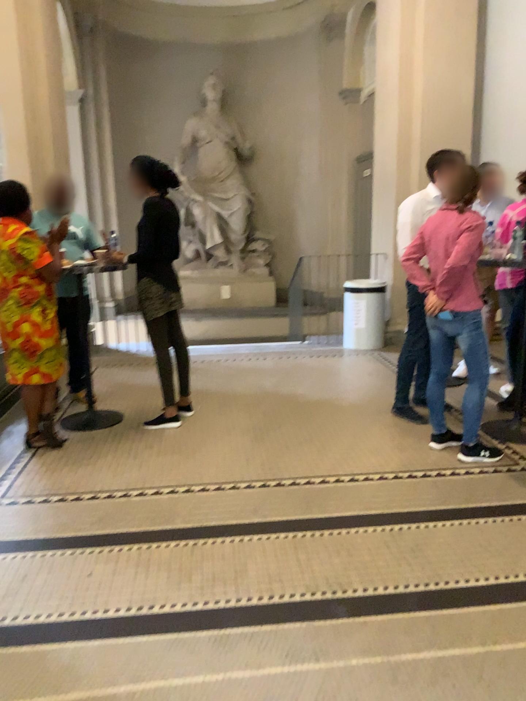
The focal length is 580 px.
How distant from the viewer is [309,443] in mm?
3686

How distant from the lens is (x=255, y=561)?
2416mm

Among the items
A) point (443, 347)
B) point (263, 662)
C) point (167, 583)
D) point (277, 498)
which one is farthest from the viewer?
point (443, 347)

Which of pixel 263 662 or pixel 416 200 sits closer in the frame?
pixel 263 662

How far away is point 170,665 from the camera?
1.85 metres

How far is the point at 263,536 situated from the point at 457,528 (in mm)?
879

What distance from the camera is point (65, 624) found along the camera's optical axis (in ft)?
6.72

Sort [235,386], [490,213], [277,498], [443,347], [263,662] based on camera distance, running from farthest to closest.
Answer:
[235,386] → [490,213] → [443,347] → [277,498] → [263,662]

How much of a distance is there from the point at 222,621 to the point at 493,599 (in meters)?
1.00

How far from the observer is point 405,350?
3.76 meters

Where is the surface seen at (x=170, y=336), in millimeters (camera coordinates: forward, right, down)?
(3932, -635, -78)

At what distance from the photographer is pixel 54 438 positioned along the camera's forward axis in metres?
3.78

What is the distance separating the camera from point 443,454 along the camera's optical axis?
3.44 m

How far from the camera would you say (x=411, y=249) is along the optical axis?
344cm

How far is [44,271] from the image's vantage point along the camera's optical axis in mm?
3467

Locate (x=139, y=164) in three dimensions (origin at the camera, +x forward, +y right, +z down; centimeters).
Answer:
(371, -79, -117)

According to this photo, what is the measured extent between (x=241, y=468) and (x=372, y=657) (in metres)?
1.57

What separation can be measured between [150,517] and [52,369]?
130 centimetres

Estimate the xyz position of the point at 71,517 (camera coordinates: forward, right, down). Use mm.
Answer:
(2791, -923, 810)

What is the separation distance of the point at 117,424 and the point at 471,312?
2464mm

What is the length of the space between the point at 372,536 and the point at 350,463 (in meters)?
0.81

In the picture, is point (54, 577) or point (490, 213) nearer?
point (54, 577)

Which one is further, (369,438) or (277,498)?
(369,438)
